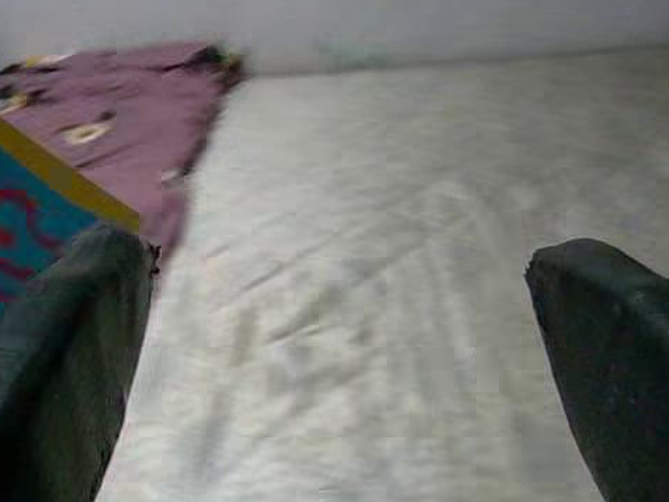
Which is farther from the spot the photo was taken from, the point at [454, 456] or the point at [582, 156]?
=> point at [582, 156]
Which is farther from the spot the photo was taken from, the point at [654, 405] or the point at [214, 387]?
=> point at [214, 387]
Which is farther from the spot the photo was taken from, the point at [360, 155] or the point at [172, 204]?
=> point at [360, 155]
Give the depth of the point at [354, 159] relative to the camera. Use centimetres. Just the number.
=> 100.1
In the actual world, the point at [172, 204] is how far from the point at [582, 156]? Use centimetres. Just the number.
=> 66.6
